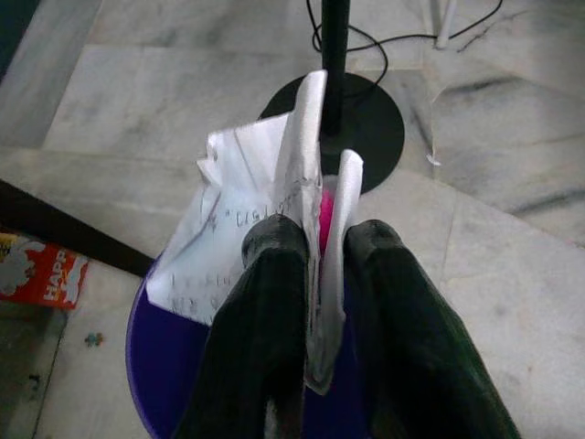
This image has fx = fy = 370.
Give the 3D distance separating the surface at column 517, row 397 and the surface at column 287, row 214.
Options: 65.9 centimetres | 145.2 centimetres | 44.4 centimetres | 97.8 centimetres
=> 65.9 centimetres
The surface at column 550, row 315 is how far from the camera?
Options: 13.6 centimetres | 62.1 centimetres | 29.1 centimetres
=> 62.1 centimetres
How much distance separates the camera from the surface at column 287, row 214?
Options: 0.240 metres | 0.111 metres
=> 0.111 metres
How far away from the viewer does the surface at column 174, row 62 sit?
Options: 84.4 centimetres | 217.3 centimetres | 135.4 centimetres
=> 84.4 centimetres
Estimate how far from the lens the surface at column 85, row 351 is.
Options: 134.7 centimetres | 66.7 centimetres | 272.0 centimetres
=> 66.7 centimetres
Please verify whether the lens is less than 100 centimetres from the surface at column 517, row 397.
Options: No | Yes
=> Yes
